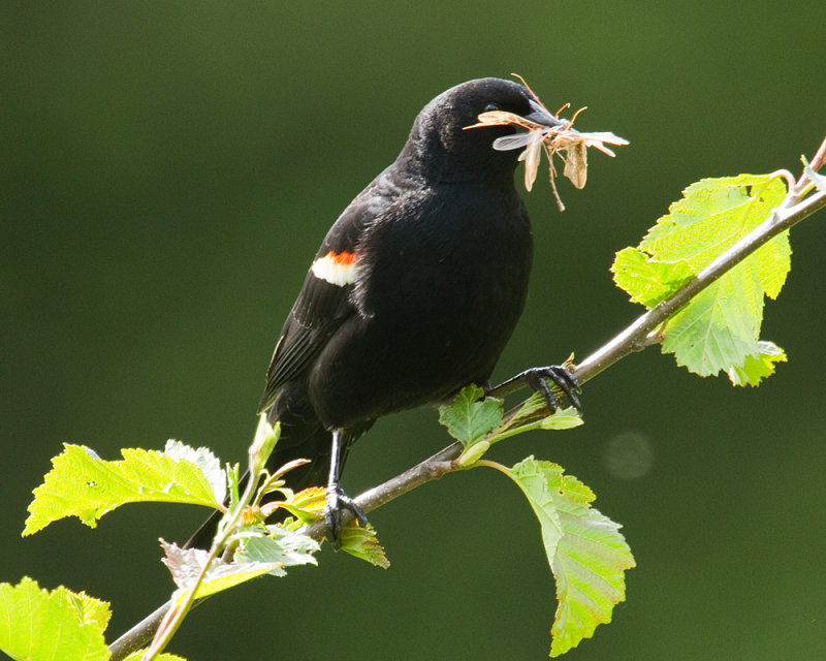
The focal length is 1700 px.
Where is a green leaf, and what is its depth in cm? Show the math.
Position in the image: (695, 249)
Edge pixels: (689, 369), (732, 177)
Size in pixels = √((732 - 689)² + (369 - 177)²) = 197 px
True size ≈ 6.2 cm
Depth = focal length × true size / size in pixels = 1700 × 6.2 / 197 = 53.5 cm
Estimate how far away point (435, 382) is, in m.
0.694
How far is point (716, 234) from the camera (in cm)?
53.5
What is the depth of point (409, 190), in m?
0.706
